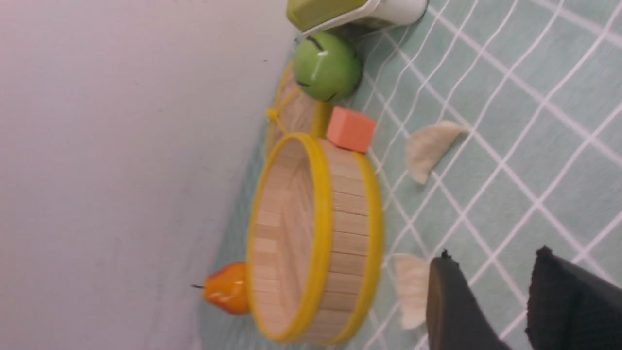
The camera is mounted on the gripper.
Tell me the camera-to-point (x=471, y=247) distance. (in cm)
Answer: around 30.6 cm
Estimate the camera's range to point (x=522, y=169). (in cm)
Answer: around 27.6 cm
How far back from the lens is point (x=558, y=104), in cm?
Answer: around 26.0 cm
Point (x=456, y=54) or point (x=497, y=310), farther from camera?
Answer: point (x=456, y=54)
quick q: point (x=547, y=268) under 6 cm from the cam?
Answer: no
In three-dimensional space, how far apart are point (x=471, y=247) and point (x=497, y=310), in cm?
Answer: around 4.6 cm
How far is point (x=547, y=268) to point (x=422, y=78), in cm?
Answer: around 31.6 cm
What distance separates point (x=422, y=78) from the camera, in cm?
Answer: around 39.2 cm
